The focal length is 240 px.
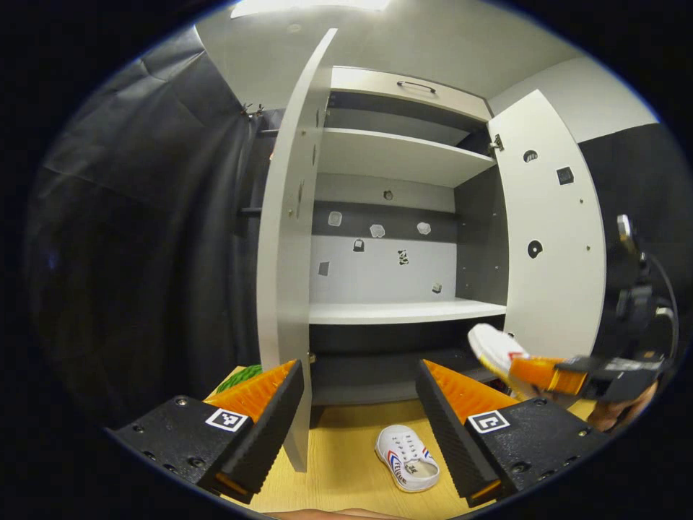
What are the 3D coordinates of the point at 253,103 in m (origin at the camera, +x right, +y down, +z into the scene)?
(-0.539, -0.979, 0.914)

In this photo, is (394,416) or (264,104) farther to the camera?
(264,104)

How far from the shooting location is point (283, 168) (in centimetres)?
14.7

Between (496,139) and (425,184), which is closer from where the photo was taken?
(496,139)

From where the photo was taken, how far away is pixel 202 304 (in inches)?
27.09

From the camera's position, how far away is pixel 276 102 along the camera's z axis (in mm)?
943

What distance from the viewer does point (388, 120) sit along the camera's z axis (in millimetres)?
580

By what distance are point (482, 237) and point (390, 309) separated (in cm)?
35.3

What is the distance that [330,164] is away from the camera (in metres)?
0.622

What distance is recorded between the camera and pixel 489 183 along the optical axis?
51.7cm

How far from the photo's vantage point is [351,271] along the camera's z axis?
0.670m

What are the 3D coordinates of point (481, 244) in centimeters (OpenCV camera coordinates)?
(37.5, -5.0, 56.1)

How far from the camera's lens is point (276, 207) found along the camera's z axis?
14.5cm

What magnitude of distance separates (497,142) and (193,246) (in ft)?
3.333

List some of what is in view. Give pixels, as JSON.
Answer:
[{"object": "wooden floor", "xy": [348, 448]}]

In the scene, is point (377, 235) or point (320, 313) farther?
point (377, 235)

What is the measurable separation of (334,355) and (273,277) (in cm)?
54.4

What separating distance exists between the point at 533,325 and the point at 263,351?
490 mm
